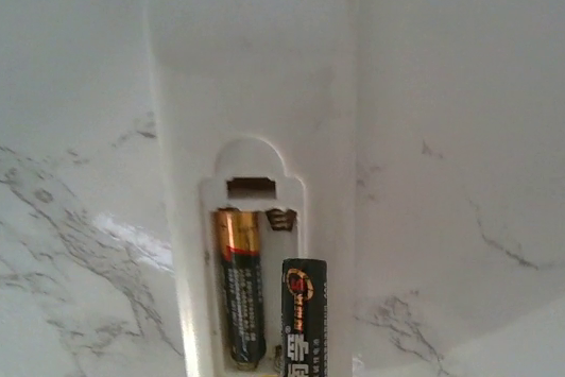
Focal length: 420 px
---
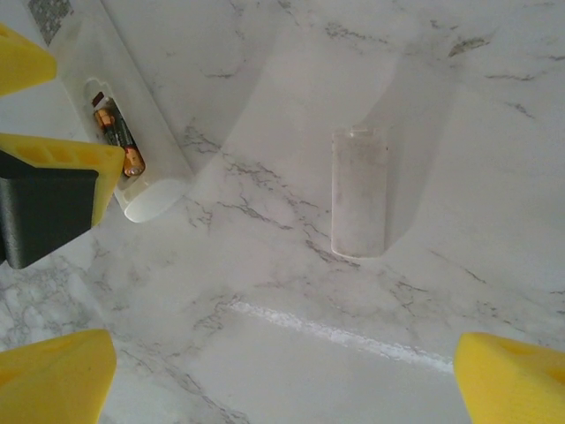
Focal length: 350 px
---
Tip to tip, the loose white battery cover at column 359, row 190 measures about 6cm.
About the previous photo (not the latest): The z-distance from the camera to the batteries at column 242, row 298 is 11cm.
